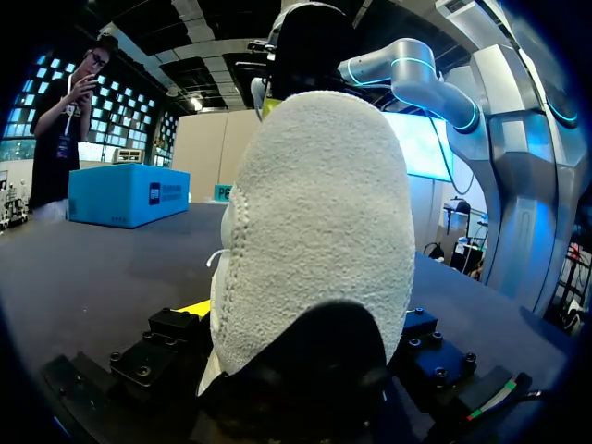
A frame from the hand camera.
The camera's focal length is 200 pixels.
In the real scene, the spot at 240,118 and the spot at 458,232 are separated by 3.4 metres, point to point.
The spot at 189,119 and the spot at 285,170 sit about 3.0 metres from each other.
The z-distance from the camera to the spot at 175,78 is 3.7 metres.
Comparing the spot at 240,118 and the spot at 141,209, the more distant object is the spot at 240,118.
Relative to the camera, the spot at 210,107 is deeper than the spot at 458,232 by 3.0 metres.
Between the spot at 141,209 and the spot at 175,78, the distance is 6.3 metres.
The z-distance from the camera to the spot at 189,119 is 2.2 metres.
